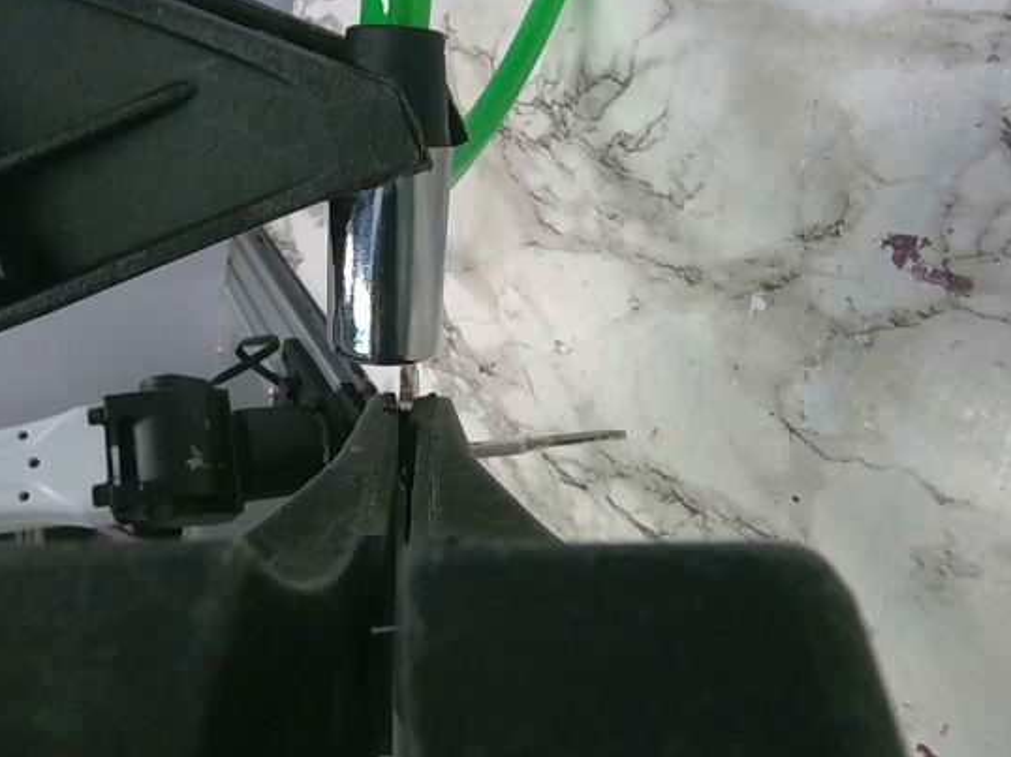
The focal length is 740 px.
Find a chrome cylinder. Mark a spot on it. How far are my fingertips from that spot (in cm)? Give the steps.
Where the fingertips would meet: pixel (420, 412), depth ≈ 14.9 cm
Chrome cylinder: pixel (388, 230), depth ≈ 12.5 cm
Ahead = object depth − fingertip depth = 12.5 − 14.9 = -2.4 cm
Right of the fingertips ≈ -0.5 cm
Down from the fingertips ≈ -3.4 cm
Straight-line distance = √(ahead² + right² + down²) = √((-2.4)² + (-0.5)² + (-3.4)²) = 4.2 cm
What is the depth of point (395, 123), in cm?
11.2
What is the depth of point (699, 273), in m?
0.25
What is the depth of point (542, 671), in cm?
3.0
